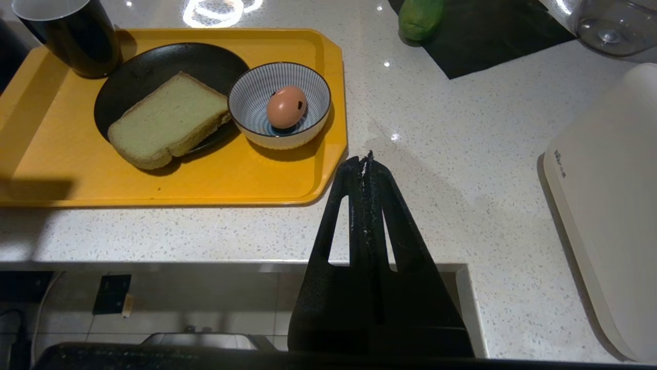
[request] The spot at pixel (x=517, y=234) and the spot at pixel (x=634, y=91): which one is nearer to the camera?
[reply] The spot at pixel (x=634, y=91).
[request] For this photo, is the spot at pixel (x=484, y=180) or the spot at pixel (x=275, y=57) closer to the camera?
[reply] The spot at pixel (x=484, y=180).
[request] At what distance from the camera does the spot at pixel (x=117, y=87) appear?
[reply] 435 mm.
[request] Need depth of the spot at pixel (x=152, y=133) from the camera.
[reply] 376 mm.
